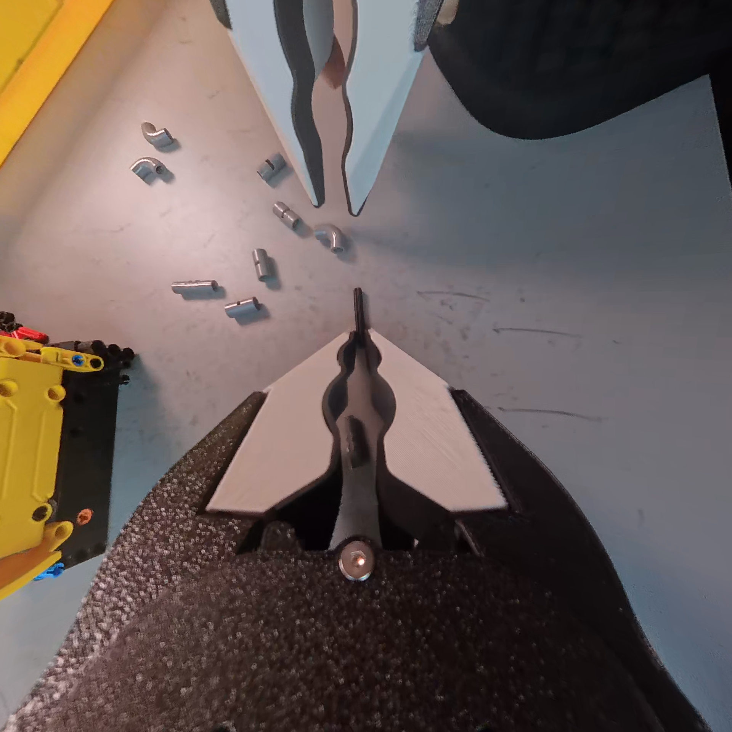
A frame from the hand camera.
> What distance is the scuffed grey tabletop seen at <554, 245> from the camera at, in centimeters? Roughly is fine. Number only.
15
> Along the viewing direction, how far away is the surface at <687, 43>, in centimeters? Roughly is fine. Number only.
14
> What is the distance between the camera and the surface at <255, 377>, in centimeters? Roughly is fine. Number only.
16
> The surface at <641, 313> is how far from the camera, in centimeters? Roughly is fine. Number only.
14
> camera to the surface at <539, 202> distance pls
Use centimeters. Roughly is fine. Number only.
15
> how far away is the surface at <536, 158> from the camera in this shot
Use centimeters. Roughly is fine. Number only.
16
> camera to the surface at <89, 393> distance pls
Use centimeters. Roughly is fine. Number only.
15
